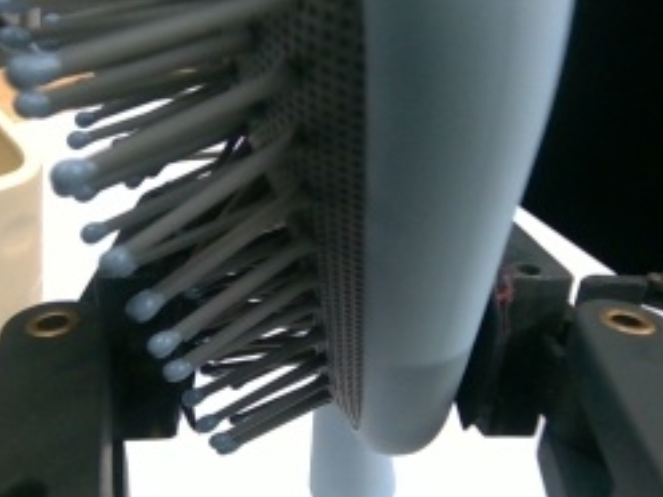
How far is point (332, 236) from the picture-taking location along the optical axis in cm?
7.1

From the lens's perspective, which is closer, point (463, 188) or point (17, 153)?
point (463, 188)

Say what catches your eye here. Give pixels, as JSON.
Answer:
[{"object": "bristles", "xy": [169, 225]}]

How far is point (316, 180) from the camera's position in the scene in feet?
0.222

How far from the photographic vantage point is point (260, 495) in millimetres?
272

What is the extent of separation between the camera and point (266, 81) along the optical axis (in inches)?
2.47

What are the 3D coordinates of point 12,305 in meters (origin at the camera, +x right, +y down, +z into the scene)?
(-0.148, 0.027, 0.255)

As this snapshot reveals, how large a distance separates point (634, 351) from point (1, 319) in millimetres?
262

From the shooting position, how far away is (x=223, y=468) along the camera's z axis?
275mm

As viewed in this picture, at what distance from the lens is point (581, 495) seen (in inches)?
2.99

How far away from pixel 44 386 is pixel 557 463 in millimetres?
68

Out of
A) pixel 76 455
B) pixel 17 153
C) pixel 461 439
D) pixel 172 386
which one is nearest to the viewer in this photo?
pixel 76 455

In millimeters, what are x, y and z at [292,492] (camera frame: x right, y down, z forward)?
(-19, 120, 279)

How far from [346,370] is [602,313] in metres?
0.036

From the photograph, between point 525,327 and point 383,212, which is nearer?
point 383,212

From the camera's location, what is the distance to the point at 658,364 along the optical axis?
0.238 feet

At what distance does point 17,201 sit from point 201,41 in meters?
0.190

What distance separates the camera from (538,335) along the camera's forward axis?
0.088 metres
